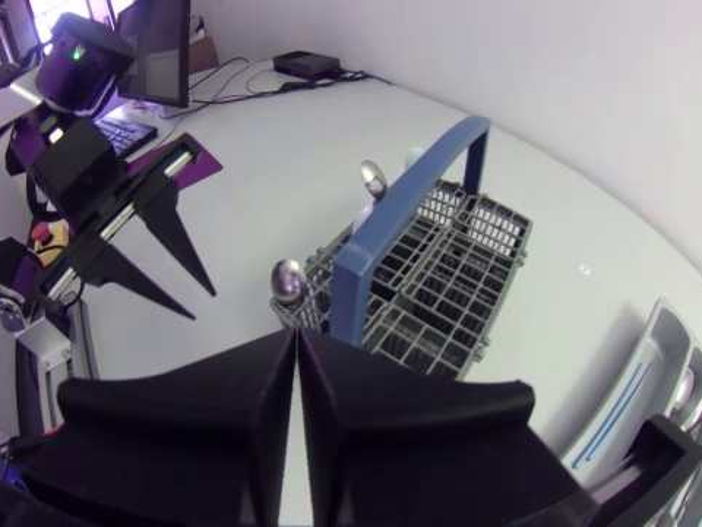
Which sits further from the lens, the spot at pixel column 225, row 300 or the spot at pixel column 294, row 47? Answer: spot at pixel column 294, row 47
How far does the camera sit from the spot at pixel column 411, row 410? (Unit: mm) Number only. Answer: 41
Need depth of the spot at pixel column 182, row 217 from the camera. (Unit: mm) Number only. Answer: 501
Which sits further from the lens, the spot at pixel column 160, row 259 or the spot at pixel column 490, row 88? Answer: spot at pixel column 490, row 88
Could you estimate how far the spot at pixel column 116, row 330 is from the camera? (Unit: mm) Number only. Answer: 355
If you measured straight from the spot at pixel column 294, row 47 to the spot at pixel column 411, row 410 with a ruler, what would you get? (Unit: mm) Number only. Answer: 1406
